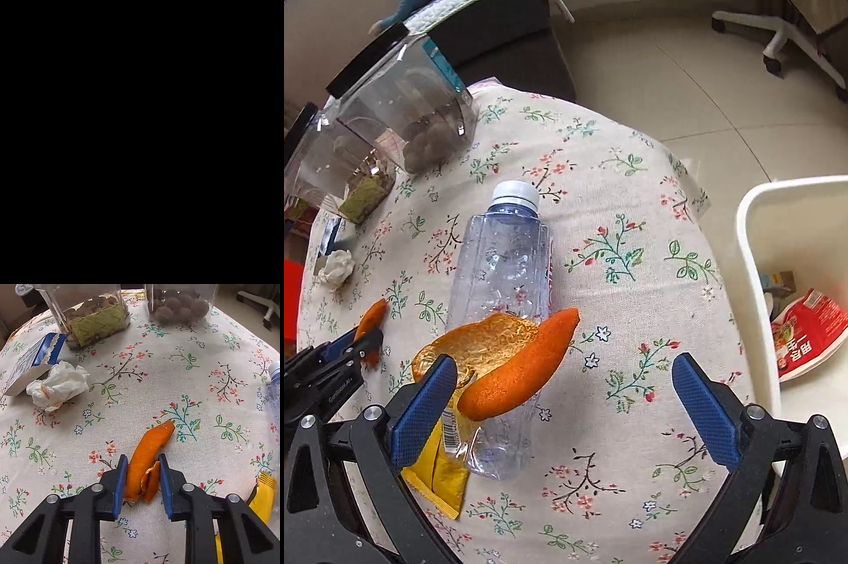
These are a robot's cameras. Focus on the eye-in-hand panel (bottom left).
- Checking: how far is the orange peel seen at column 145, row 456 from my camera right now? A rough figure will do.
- Approx. 109 mm
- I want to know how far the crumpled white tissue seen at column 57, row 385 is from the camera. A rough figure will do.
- Approx. 115 mm
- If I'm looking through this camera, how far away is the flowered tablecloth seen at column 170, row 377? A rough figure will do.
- Approx. 147 mm
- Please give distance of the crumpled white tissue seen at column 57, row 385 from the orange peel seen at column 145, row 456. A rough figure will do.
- Approx. 95 mm
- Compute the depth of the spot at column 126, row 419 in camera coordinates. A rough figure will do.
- Approx. 137 mm
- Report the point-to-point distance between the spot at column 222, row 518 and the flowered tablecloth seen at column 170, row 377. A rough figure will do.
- Approx. 131 mm
